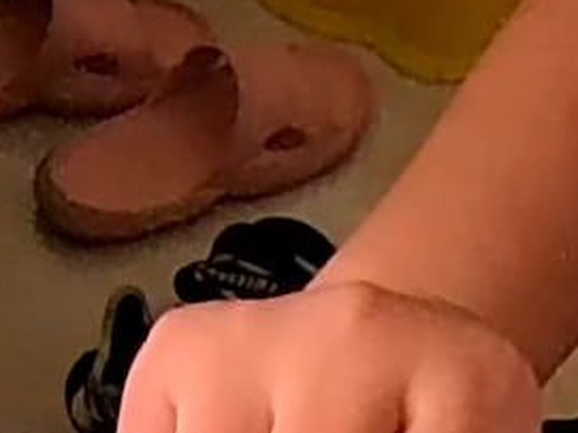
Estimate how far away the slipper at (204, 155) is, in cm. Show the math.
Edges: (33, 188), (369, 78)
Actual size across the view ≈ 25.4 cm
Size in the image = √((369 − 33)² + (188 − 78)²) = 354 px
Focal length ≈ 1250 px
Depth = focal length × actual size / size in the image = 1250 × 25.4 / 354 = 89.7 cm
